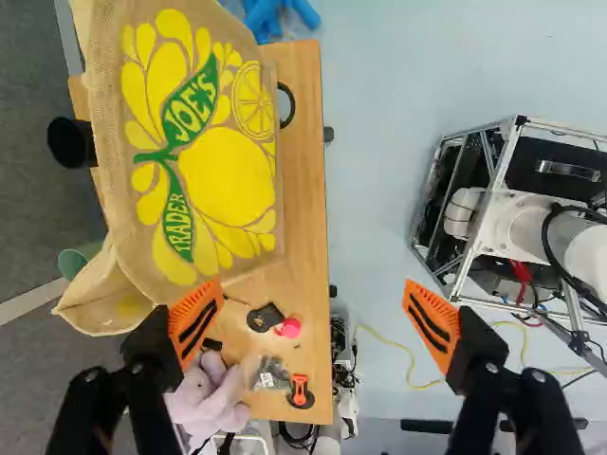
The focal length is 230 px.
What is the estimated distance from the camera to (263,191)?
46.5cm

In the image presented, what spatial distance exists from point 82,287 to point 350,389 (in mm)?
1085

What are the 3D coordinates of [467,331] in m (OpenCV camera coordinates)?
(0.080, 0.050, 0.118)

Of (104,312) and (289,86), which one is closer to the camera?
(104,312)

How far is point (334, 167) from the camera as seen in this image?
1.163 metres

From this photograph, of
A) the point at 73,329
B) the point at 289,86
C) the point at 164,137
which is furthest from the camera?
the point at 73,329

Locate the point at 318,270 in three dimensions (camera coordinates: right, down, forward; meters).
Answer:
(0.012, 0.090, 0.584)

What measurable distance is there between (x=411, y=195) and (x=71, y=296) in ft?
4.000

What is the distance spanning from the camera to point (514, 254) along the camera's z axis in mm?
635

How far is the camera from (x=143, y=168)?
0.940 ft

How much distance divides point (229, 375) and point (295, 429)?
0.638 meters

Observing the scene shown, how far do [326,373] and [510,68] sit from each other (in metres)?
1.394

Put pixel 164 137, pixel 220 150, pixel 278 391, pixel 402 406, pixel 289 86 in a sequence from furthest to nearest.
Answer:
pixel 402 406 → pixel 278 391 → pixel 289 86 → pixel 220 150 → pixel 164 137

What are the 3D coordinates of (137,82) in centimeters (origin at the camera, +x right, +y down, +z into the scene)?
(-20.8, -18.0, 26.3)

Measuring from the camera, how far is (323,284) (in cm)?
59.4

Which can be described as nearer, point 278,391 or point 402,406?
point 278,391

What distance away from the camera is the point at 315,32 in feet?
3.230

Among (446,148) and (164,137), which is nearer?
(164,137)

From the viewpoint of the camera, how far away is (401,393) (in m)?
1.582

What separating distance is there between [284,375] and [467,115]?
1278mm

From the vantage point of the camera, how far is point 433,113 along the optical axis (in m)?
1.025

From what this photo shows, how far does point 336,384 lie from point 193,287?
97.0cm

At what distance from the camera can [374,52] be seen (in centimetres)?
97.9
